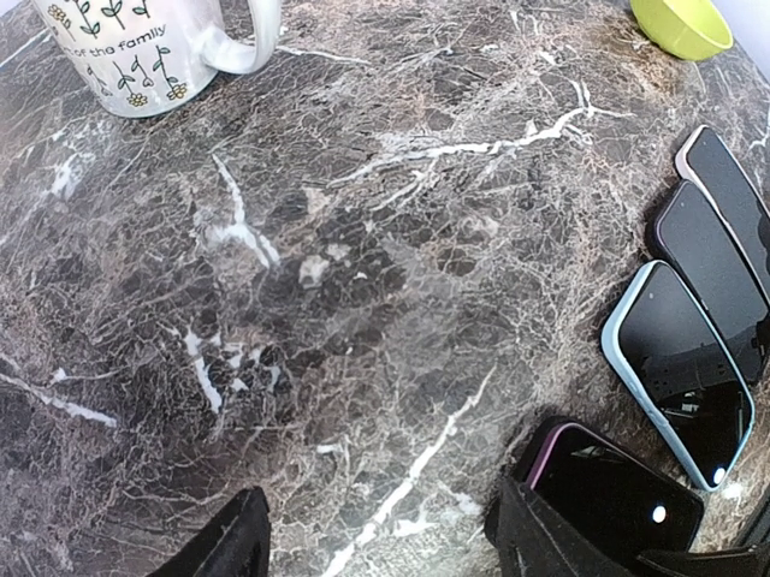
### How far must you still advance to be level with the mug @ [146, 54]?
117 mm ahead.

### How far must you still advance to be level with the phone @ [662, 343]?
102 mm ahead.

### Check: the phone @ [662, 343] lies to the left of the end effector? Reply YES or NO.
NO

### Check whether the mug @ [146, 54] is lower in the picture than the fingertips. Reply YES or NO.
NO.

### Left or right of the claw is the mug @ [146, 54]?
I'd say left.

